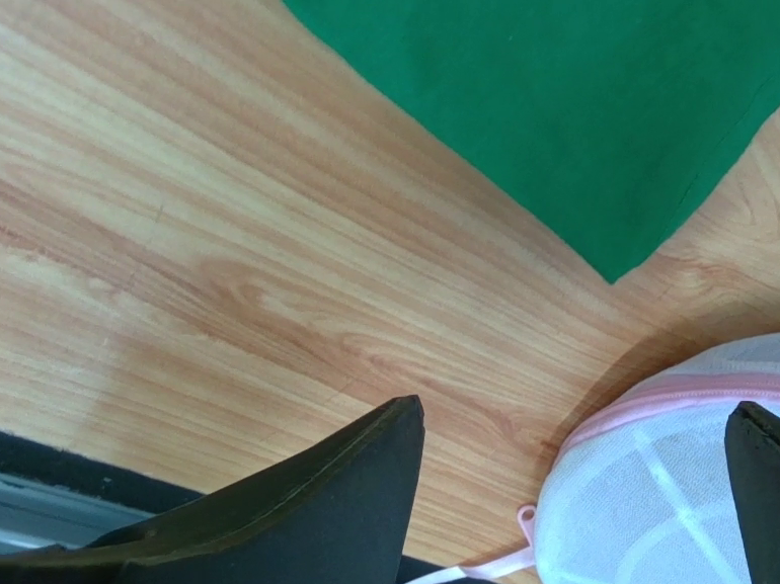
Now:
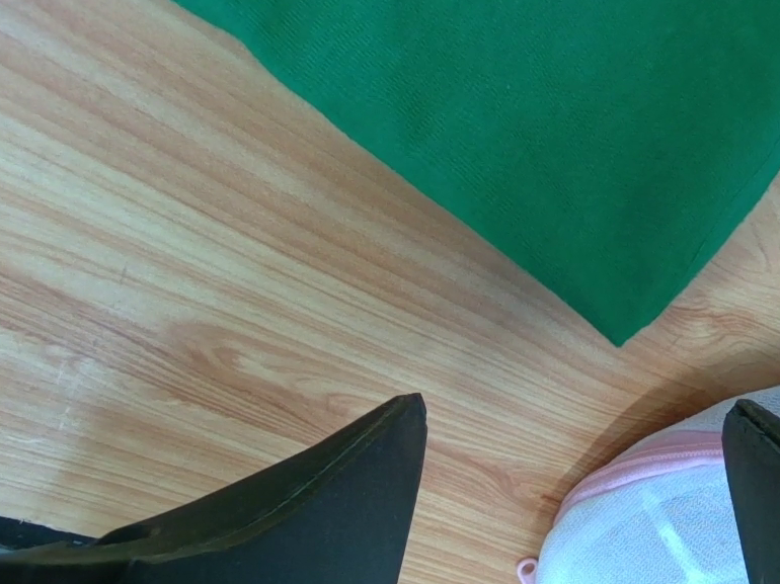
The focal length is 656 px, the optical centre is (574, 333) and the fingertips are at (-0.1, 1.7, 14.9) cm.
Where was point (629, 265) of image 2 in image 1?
[620, 211]
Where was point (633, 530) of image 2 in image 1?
[626, 469]
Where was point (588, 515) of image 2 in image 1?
[583, 457]
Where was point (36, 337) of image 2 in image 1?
[80, 270]
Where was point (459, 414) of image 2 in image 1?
[464, 357]
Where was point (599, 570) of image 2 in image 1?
[594, 509]
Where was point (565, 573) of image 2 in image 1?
[562, 513]
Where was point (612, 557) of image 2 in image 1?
[606, 496]
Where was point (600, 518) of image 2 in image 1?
[595, 459]
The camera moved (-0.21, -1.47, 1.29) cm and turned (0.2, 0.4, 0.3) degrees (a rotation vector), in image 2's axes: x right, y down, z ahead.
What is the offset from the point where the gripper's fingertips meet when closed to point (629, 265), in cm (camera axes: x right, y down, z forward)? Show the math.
Same point in image 1: (620, 211)
Lens distortion: small
With the camera's turn undone = (620, 211) rotated by (-0.2, -0.4, -0.3) degrees = (615, 213)
Disparity in y = 213 - 265 = -52 px
Pixels from centre = 213 - 333 = -120 px
Depth = (focal length * move down - pixels from centre * move ahead) / disparity = (656 * (-1.47) - (-120) * 1.29) / (-52) = (-964.32 - (-154.8)) / (-52) = -809.52 / (-52) = 15.6 cm
Right of the camera = (x - centre x) * depth / focal length = (629 - 574) * 15.6 / 656 = 1.3 cm
Down from the camera = (y - centre y) * depth / focal length = (265 - 333) * 15.6 / 656 = -1.6 cm
From the fingertips = (right, down, depth) - fingertips = (1.3, -1.6, 15.6) - (-0.1, 1.7, 14.9) = (1.4, -3.3, 0.7) cm
Between the fingers? no
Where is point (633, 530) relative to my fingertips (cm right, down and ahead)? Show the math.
Same point in image 1: (626, 469)
Lens distortion: small
With the camera's turn undone = (626, 469) rotated by (-0.2, -0.4, -0.3) degrees = (622, 471)
Disparity in y = 471 - 530 = -59 px
Pixels from centre = 471 - 333 = 138 px
Depth = (focal length * move down - pixels from centre * move ahead) / disparity = (656 * (-1.47) - 138 * 1.29) / (-59) = (-964.32 - 178.02) / (-59) = -1142.34 / (-59) = 19.4 cm
Right of the camera = (x - centre x) * depth / focal length = (633 - 574) * 19.4 / 656 = 1.7 cm
Down from the camera = (y - centre y) * depth / focal length = (530 - 333) * 19.4 / 656 = 5.8 cm
From the fingertips = (right, down, depth) - fingertips = (1.7, 5.8, 19.4) - (-0.1, 1.7, 14.9) = (1.8, 4.1, 4.5) cm
Between the fingers? no
